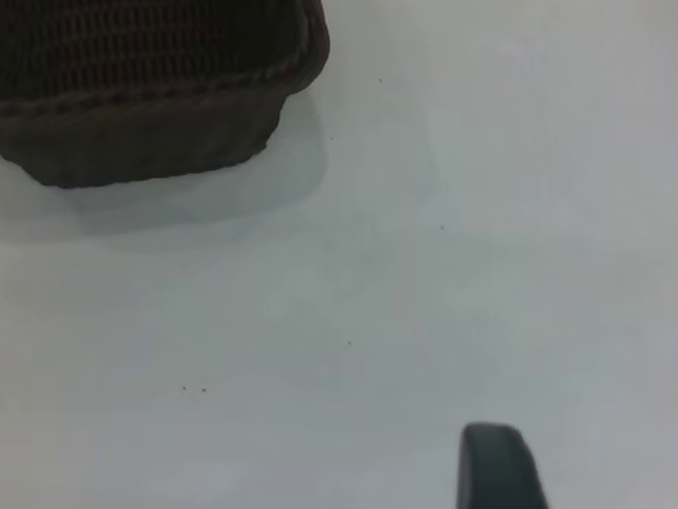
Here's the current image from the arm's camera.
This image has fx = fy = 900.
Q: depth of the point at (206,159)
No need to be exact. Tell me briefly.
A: Looks like 50 cm.
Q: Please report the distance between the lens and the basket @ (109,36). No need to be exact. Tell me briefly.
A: Looks like 55 cm.
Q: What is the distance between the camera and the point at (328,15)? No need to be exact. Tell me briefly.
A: 60 cm.
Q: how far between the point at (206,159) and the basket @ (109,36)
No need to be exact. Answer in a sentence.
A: It's about 12 cm.
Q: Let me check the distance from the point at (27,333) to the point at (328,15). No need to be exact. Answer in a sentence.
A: The distance is about 29 cm.
